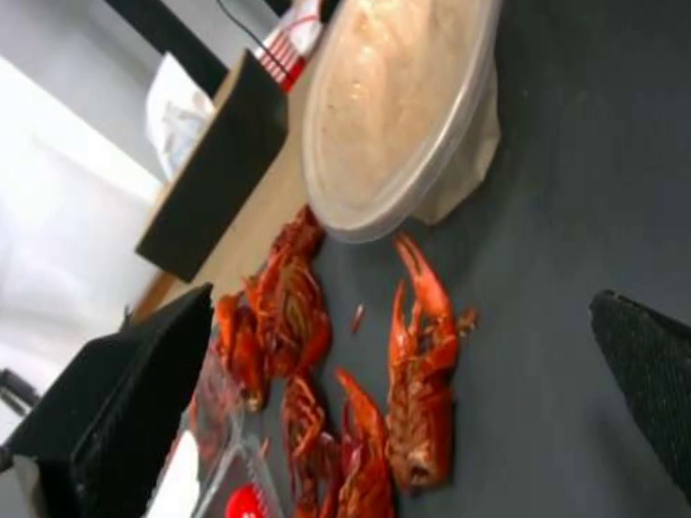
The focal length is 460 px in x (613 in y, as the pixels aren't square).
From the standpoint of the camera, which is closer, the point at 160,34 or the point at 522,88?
the point at 522,88

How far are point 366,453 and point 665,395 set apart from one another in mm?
151

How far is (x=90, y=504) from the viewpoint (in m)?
0.07

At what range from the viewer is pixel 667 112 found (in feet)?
0.62

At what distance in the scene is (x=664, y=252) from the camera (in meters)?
0.17

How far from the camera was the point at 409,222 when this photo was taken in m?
0.30

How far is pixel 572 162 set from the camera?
21.6 cm

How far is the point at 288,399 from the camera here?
0.28 metres

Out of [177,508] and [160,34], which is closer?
[177,508]

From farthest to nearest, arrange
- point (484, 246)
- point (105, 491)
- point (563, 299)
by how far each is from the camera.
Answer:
point (484, 246)
point (563, 299)
point (105, 491)

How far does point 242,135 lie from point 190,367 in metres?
0.47

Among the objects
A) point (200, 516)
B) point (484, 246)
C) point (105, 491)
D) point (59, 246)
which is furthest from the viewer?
point (59, 246)

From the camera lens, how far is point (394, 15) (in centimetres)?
33.5

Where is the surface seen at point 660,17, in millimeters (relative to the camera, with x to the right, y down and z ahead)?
(147, -85, 209)

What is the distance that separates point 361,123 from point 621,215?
0.17 meters

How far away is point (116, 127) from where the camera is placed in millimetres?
686

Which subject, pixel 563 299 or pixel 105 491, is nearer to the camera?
pixel 105 491

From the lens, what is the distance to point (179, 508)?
1.132 ft

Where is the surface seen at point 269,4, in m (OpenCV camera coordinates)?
(-0.181, -0.459, 1.120)

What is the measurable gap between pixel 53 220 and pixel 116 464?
2.358ft

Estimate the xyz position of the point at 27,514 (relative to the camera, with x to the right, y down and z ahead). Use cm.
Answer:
(-4.3, 2.6, 6.3)

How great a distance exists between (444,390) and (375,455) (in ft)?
0.14

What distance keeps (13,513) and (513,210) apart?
0.727 ft
